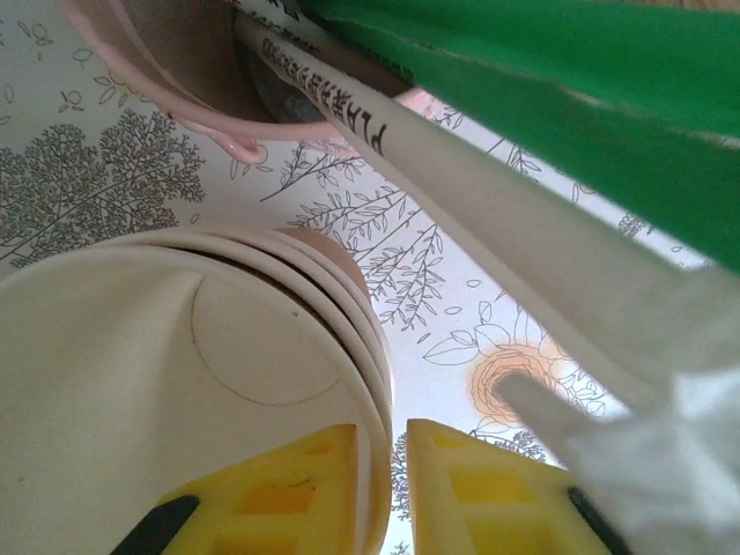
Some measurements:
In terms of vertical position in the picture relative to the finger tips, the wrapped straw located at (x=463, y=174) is further up.
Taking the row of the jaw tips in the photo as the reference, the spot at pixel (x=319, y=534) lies below it.
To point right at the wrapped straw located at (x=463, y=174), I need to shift 1cm right and 6cm up.
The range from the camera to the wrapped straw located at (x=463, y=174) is 5cm.
